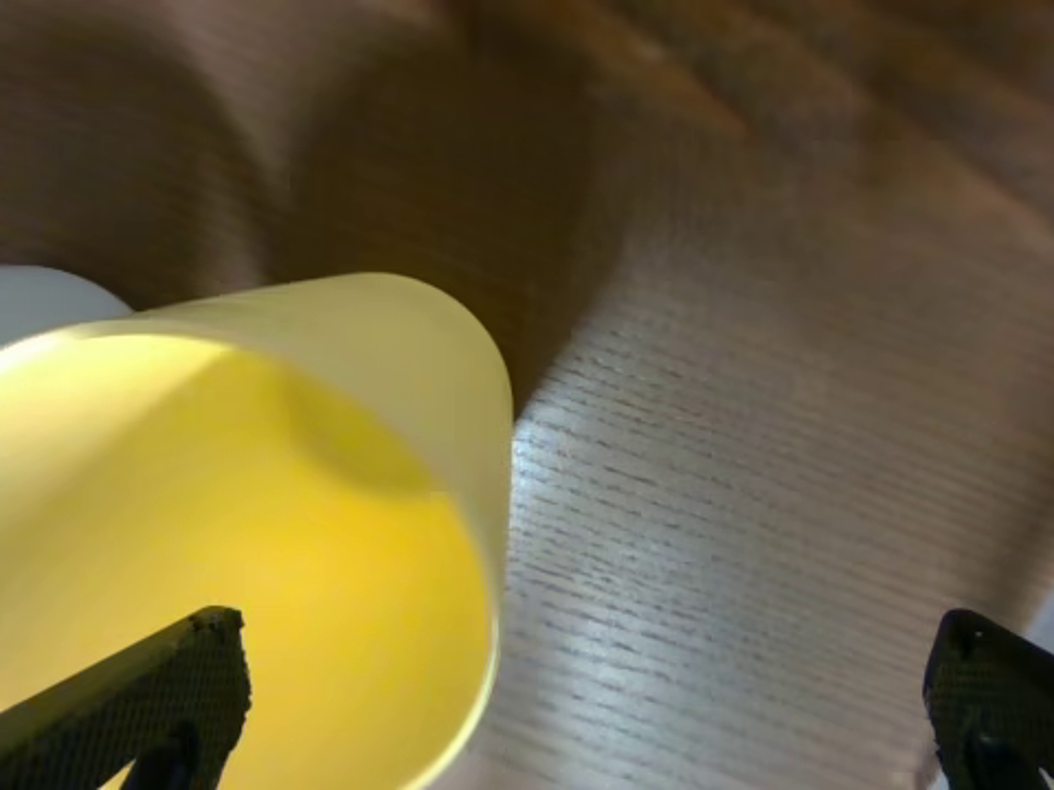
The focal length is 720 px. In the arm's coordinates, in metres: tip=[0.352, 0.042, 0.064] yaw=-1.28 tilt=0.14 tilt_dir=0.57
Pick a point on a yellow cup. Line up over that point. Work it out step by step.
Yellow cup: at (200, 551)
Spot straight below the gripper: (586, 437)
Gap right in the image: about -0.069 m
Gap up in the image: about -0.007 m
Image right, in the arm's axes = (cos(yaw), sin(yaw)) = (cos(-1.28), sin(-1.28)) = (0.287, -0.958)
Image up, in the arm's axes = (-sin(yaw), cos(yaw)) = (0.958, 0.287)
Move = gap right * image right + gap up * image up = -0.069 * (0.287, -0.958) + (-0.007) * (0.958, 0.287) = (-0.027, 0.064) m
Target = tip + move = (0.352, 0.042) + (-0.027, 0.064) = (0.325, 0.106) m
Length of the move = sqrt((-0.027)^2 + 0.064^2) = 0.069 m
Lined up before moving (within 0.02 m)? 0.069 >= 0.02, so no
